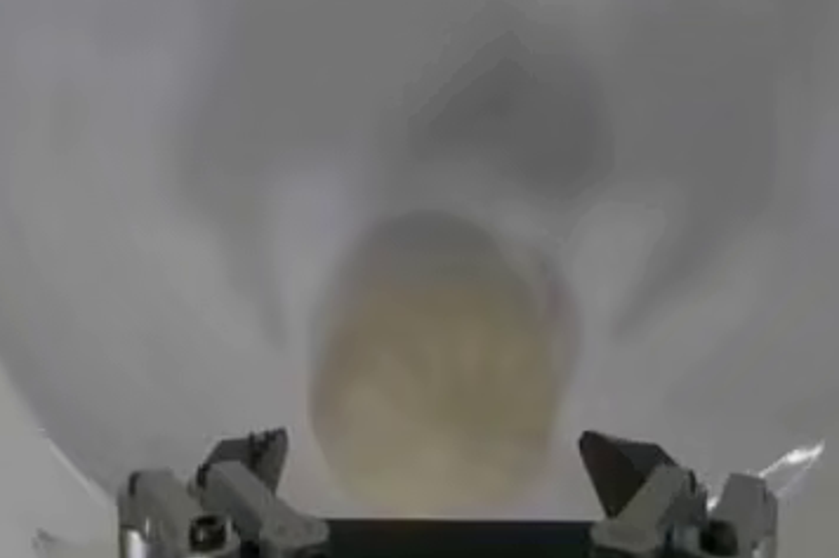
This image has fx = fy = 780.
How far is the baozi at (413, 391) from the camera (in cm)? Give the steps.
True size ≈ 8.2 cm
Opposite edges: (315, 397), (558, 384)
Size in pixels = √((558 - 315)² + (397 - 384)²) = 243 px
Depth = focal length × true size / size in pixels = 780 × 8.2 / 243 = 26.3 cm
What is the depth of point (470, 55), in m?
0.246
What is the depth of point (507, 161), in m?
0.253
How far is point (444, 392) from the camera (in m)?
0.262
